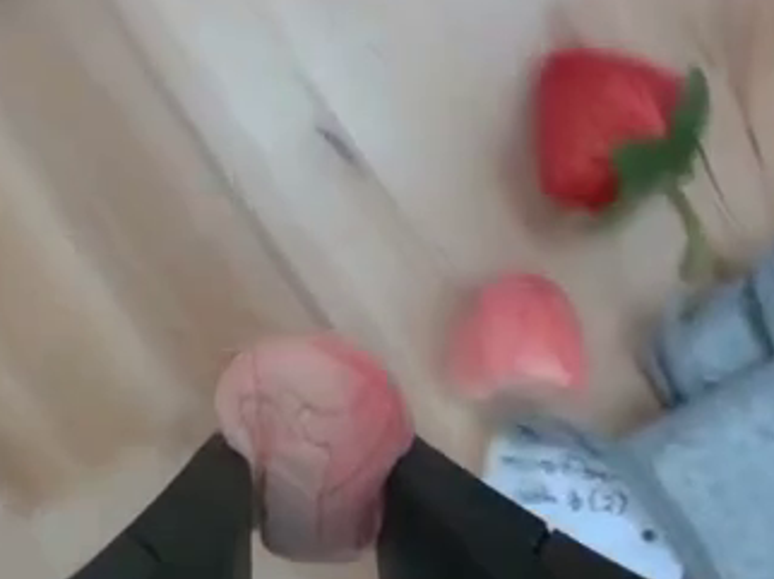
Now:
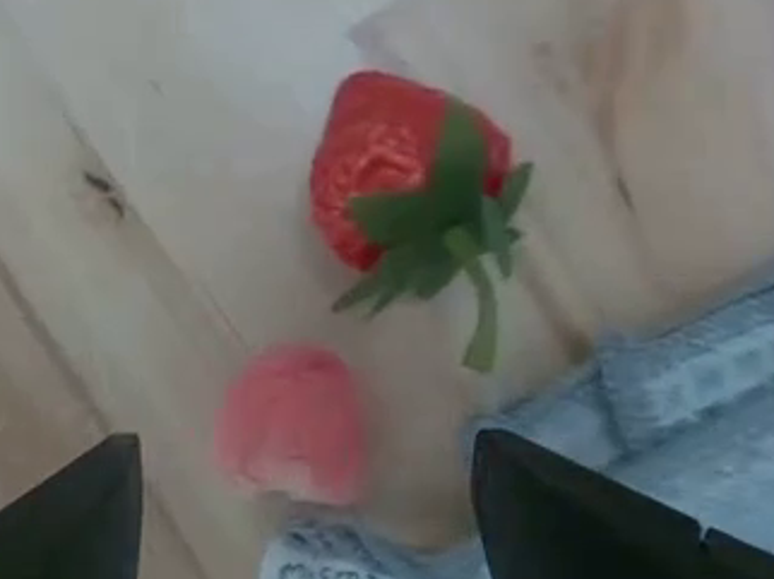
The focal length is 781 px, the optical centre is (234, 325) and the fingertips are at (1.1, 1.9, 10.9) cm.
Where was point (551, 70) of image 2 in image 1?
[700, 44]
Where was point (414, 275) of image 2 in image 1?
[626, 209]
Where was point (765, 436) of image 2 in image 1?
out of view
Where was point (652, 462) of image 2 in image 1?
out of view
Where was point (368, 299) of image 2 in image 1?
[571, 229]
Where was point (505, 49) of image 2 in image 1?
[664, 24]
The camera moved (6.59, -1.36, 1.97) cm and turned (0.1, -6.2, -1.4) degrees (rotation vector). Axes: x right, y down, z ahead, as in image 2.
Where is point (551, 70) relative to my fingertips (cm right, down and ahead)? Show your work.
Same point in image 1: (700, 44)
Lens distortion: small
Without the rotation = (700, 44) rotated by (-0.1, 6.2, 1.4) degrees = (830, 38)
Shift in x = 830 - 551 = 279 px
Pixels from centre = 830 - 234 = 596 px
Depth = (focal length * move right - pixels from centre * move ahead) / shift = (781 * 6.59 - 596 * 1.97) / 279 = (5146.79 - 1174.12) / 279 = 3972.67 / 279 = 14.2 cm
Right of the camera = (x - centre x) * depth / focal length = (551 - 234) * 14.2 / 781 = 5.8 cm
Down from the camera = (y - centre y) * depth / focal length = (70 - 325) * 14.2 / 781 = -4.6 cm
Offset = (right, down, depth) - fingertips = (5.8, -4.6, 14.2) - (1.1, 1.9, 10.9) = (4.7, -6.5, 3.3) cm
If I closed now, would that point be between the fingertips? no
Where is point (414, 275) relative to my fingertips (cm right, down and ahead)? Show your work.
Same point in image 1: (626, 209)
Lens distortion: small
Without the rotation = (626, 209) rotated by (-0.1, 6.2, 1.4) degrees = (741, 214)
Shift in x = 741 - 414 = 327 px
Pixels from centre = 741 - 234 = 507 px
Depth = (focal length * move right - pixels from centre * move ahead) / shift = (781 * 6.59 - 507 * 1.97) / 327 = (5146.79 - 998.79) / 327 = 4148 / 327 = 12.7 cm
Right of the camera = (x - centre x) * depth / focal length = (414 - 234) * 12.7 / 781 = 2.9 cm
Down from the camera = (y - centre y) * depth / focal length = (275 - 325) * 12.7 / 781 = -0.8 cm
Offset = (right, down, depth) - fingertips = (2.9, -0.8, 12.7) - (1.1, 1.9, 10.9) = (1.8, -2.7, 1.8) cm
If I closed now, would that point be between the fingertips? no
